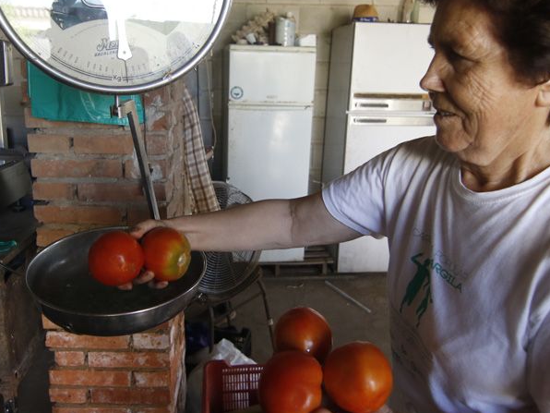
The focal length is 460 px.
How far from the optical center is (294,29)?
318 cm

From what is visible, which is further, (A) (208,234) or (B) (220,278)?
(B) (220,278)

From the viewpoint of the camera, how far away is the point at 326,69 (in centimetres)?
359

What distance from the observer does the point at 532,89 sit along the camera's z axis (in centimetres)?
72

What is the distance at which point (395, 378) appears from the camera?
1076 millimetres

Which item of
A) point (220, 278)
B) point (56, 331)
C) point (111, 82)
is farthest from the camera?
point (220, 278)

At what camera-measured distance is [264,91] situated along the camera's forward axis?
3114 mm

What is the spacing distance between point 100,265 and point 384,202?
0.60 m

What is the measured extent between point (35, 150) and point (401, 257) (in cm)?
100

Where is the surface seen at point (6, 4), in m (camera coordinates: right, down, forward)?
(-0.38, -0.29, 0.61)

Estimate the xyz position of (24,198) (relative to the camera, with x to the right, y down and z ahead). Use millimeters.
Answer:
(-883, -30, 1564)

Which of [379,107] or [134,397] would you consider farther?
[379,107]

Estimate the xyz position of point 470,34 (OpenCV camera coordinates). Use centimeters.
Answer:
(29, -26, 70)

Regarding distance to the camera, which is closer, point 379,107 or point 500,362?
point 500,362

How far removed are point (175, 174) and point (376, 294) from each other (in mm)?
2269

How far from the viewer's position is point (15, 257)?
49.6 inches

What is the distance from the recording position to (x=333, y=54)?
3.48 metres

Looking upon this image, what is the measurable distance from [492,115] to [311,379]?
0.49m

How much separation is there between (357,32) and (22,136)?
242 cm

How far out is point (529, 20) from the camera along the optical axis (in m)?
0.64

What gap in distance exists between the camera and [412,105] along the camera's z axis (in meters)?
3.23

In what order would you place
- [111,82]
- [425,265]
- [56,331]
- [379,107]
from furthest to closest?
[379,107], [56,331], [425,265], [111,82]

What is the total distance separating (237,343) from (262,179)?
1388mm
